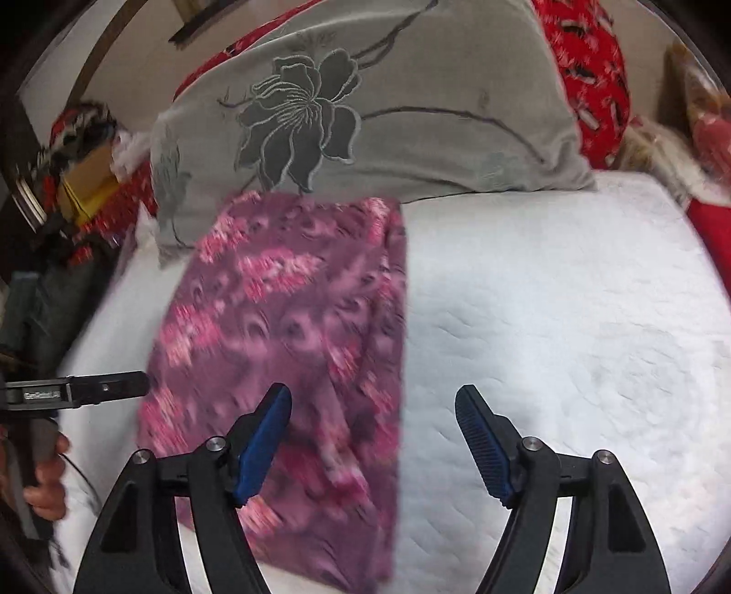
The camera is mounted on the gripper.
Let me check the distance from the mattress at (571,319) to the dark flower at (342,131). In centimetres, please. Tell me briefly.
About 25.8 cm apart.
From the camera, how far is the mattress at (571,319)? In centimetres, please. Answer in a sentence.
The mattress at (571,319) sits about 15.1 cm away.
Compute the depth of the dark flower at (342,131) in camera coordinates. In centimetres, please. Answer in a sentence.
It's about 23.5 cm away.
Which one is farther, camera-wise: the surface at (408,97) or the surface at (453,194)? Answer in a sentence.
That's the surface at (453,194).
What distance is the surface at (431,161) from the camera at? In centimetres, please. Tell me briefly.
23.6 cm.
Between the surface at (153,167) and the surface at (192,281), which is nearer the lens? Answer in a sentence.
The nearer one is the surface at (192,281).
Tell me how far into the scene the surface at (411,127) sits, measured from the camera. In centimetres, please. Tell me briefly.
Looks like 21.9 cm.
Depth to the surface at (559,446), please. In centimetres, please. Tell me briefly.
About 11.4 cm from the camera.
